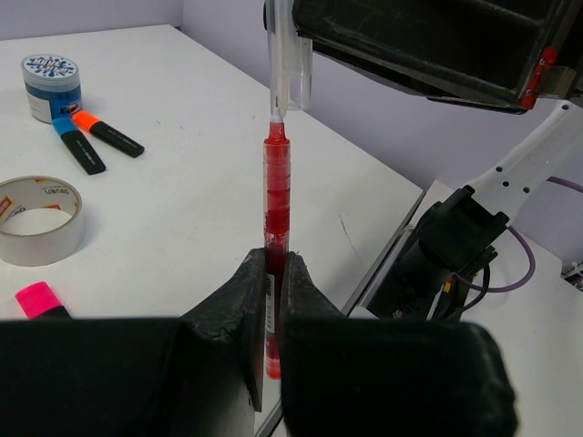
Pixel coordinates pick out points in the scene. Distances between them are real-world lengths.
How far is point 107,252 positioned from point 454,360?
414 millimetres

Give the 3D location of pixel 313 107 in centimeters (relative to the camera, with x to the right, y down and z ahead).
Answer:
(4.8, -24.7, 77.6)

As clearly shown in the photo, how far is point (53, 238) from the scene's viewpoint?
338 mm

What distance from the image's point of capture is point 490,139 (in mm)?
625

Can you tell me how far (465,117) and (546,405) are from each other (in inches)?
17.86

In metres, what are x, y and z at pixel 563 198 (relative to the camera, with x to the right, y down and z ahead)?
(0.469, -0.041, 0.610)

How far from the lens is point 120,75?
0.63 meters

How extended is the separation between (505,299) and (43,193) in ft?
2.08

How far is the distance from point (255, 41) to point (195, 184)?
1.454ft

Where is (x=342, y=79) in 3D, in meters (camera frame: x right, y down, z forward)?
(0.103, -0.285, 0.714)

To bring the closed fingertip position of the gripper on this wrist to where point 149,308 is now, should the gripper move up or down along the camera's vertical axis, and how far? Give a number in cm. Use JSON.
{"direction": "down", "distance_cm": 7.1}

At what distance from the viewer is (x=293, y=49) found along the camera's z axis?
0.354 feet

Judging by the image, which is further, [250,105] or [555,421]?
[250,105]

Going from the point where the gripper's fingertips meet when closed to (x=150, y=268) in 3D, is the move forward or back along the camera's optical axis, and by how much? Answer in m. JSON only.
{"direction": "forward", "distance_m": 0.240}

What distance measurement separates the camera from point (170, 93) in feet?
2.09

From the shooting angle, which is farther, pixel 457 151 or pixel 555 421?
pixel 457 151

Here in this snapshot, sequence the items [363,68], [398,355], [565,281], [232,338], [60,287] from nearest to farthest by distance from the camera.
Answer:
[398,355] < [232,338] < [363,68] < [60,287] < [565,281]

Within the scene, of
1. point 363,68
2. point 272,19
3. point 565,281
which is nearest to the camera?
point 272,19

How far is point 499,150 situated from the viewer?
625 millimetres

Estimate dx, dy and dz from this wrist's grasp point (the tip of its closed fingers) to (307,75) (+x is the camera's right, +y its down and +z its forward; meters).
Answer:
(0.011, -0.063, -0.036)

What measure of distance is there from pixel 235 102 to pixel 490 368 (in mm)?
711

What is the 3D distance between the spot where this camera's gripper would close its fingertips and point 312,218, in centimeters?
38.3

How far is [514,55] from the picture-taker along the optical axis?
116 mm

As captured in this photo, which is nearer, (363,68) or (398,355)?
(398,355)

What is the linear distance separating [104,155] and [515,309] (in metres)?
0.64

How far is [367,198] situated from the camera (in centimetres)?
61.3

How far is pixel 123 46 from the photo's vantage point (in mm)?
700
